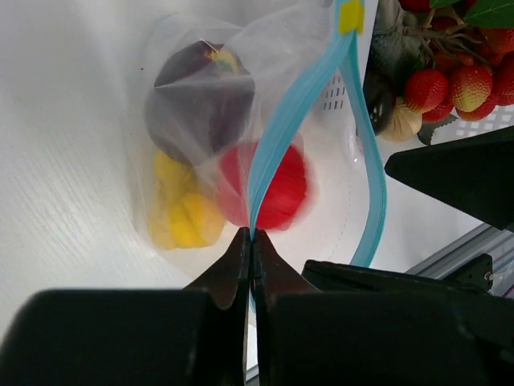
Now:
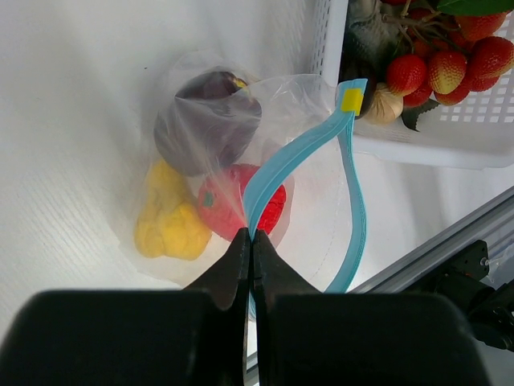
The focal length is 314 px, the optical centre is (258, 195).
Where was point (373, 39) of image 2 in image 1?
[392, 53]
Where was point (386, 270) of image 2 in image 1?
hidden
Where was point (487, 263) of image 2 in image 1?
[491, 277]
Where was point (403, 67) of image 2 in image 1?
[424, 82]
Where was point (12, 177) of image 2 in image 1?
out of view
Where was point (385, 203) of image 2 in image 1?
[394, 218]
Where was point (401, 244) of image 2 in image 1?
[408, 259]
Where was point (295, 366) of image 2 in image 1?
on the gripper
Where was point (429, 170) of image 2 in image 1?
hidden
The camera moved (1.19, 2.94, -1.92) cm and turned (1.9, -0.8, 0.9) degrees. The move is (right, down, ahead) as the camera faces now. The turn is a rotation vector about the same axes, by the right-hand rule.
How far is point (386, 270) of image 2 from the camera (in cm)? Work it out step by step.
In image 1: hidden, so can't triangulate
Depth by eye ≈ 44.7 cm
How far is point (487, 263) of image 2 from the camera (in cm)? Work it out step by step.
In image 1: (491, 277)
Lens distortion: small
With the camera's turn undone = (491, 277) rotated by (-1.9, 0.8, -0.9) degrees = (501, 285)
Disparity in y = 285 - 263 = 22 px
Pixels from centre = 285 - 195 = 90 px
Depth = (focal length · move down - pixels from centre · move ahead) / disparity = (314 · 2.94 - 90 · (-1.92)) / 22 = (923.16 - (-172.8)) / 22 = 1095.96 / 22 = 49.8 cm
